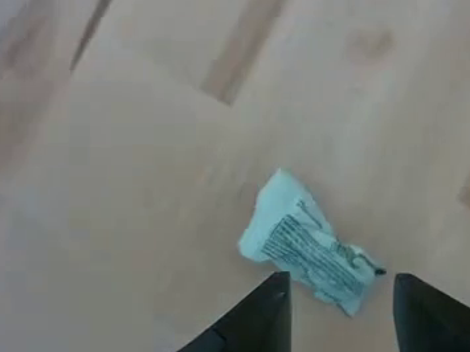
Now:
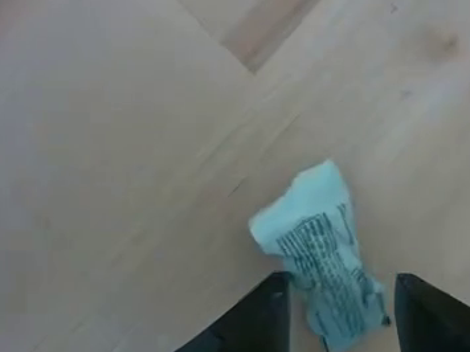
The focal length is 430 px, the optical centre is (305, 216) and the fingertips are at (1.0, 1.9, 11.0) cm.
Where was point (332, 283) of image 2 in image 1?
[319, 263]
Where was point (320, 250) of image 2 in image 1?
[297, 243]
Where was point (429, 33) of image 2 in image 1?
[363, 36]
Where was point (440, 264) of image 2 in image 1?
[421, 223]
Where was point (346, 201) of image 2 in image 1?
[304, 198]
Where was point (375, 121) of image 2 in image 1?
[333, 118]
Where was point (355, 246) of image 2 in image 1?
[326, 228]
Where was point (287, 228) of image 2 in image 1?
[265, 237]
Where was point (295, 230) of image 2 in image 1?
[272, 237]
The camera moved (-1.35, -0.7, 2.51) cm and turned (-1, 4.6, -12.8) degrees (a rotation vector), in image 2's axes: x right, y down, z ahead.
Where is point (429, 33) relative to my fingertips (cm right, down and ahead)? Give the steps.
Same point in image 1: (363, 36)
Lens distortion: small
Corrected for the turn = (363, 36) rotated by (1, -4.6, 12.8) degrees = (368, 43)
Shift in x = 368 - 429 = -61 px
Pixels from centre = 368 - 305 = 63 px
Depth = (focal length * move right - pixels from centre * move ahead) / shift = (430 * (-1.35) - 63 * 2.51) / (-61) = (-580.5 - 158.13) / (-61) = -738.63 / (-61) = 12.1 cm
Right of the camera = (x - centre x) * depth / focal length = (429 - 305) * 12.1 / 430 = 3.5 cm
Down from the camera = (y - centre y) * depth / focal length = (33 - 216) * 12.1 / 430 = -5.1 cm
From the fingertips = (right, down, depth) - fingertips = (3.5, -5.1, 12.1) - (1.0, 1.9, 11.0) = (2.5, -7.0, 1.1) cm
Between the fingers? no
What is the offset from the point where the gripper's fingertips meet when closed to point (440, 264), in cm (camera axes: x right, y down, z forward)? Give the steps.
Same point in image 1: (421, 223)
Lens distortion: small
Corrected for the turn = (421, 223) rotated by (1, -4.6, 12.8) degrees = (381, 237)
Shift in x = 381 - 440 = -59 px
Pixels from centre = 381 - 305 = 76 px
Depth = (focal length * move right - pixels from centre * move ahead) / shift = (430 * (-1.35) - 76 * 2.51) / (-59) = (-580.5 - 190.76) / (-59) = -771.26 / (-59) = 13.1 cm
Right of the camera = (x - centre x) * depth / focal length = (440 - 305) * 13.1 / 430 = 4.1 cm
Down from the camera = (y - centre y) * depth / focal length = (264 - 216) * 13.1 / 430 = 1.5 cm
From the fingertips = (right, down, depth) - fingertips = (4.1, 1.5, 13.1) - (1.0, 1.9, 11.0) = (3.1, -0.4, 2.1) cm
Between the fingers? no
